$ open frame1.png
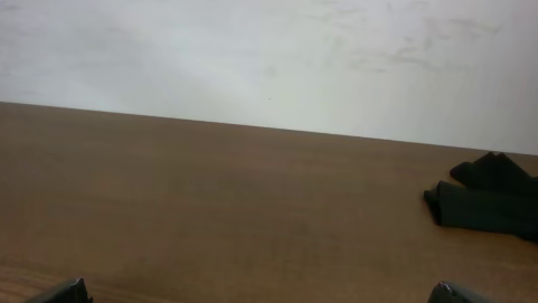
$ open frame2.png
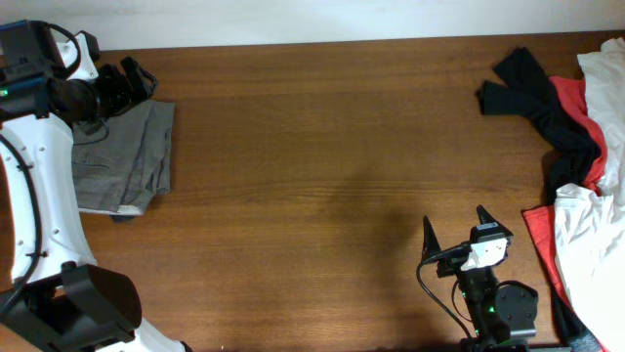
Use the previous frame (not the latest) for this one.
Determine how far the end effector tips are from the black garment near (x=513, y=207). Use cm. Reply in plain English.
It measures 42.6 cm.

